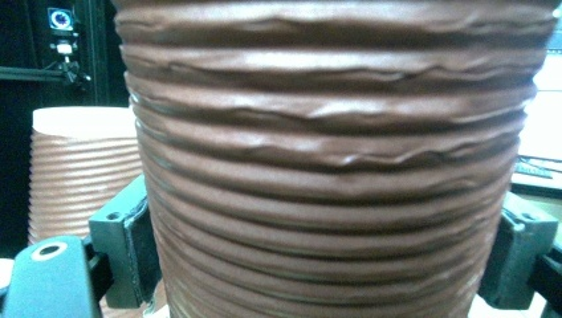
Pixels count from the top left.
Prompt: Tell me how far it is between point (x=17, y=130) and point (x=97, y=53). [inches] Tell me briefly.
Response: Around 15.6 in.

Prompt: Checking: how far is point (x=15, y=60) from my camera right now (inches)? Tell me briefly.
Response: Roughly 38.7 in.

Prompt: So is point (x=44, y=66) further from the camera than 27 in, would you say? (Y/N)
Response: Y.

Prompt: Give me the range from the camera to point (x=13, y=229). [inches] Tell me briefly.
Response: Looks like 39.9 in.

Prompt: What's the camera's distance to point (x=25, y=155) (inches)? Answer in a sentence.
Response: It's about 40.3 in away.

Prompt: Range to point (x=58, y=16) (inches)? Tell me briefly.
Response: Approximately 42.6 in.

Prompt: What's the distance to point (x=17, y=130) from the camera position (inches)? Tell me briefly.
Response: Approximately 39.1 in.

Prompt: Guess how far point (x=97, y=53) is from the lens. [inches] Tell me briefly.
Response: Around 44.6 in.

